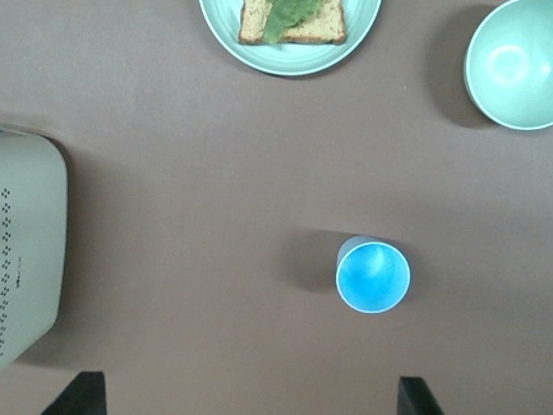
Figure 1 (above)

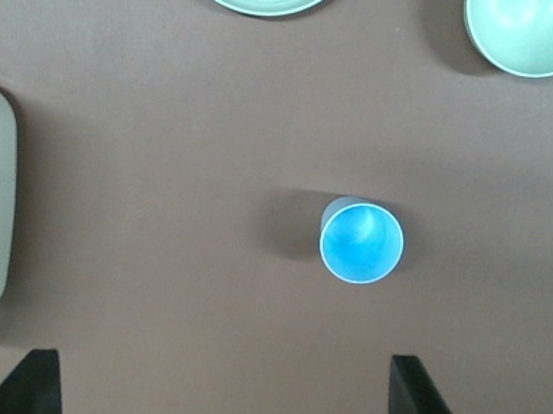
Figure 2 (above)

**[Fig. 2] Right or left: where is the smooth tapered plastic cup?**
Right.

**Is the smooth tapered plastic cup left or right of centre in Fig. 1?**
Right.

